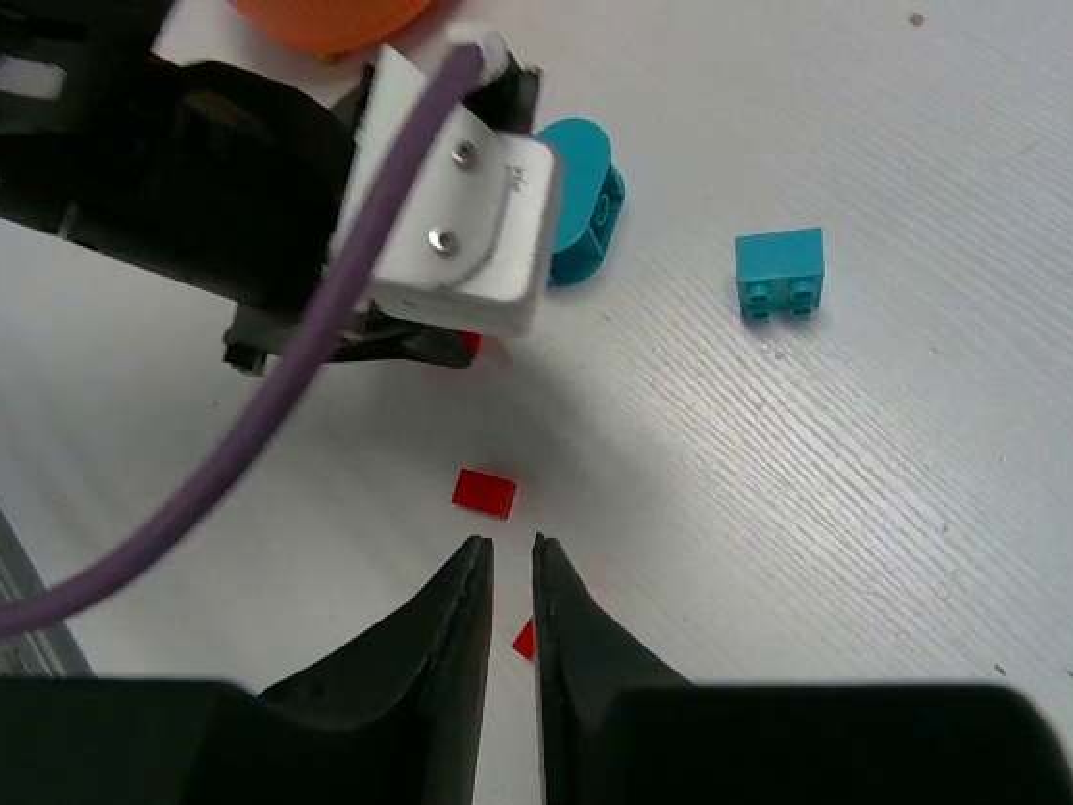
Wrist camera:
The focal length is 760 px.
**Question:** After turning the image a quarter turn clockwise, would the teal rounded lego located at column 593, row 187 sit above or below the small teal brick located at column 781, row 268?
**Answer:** above

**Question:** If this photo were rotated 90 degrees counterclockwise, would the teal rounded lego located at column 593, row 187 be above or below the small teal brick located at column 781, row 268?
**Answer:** below

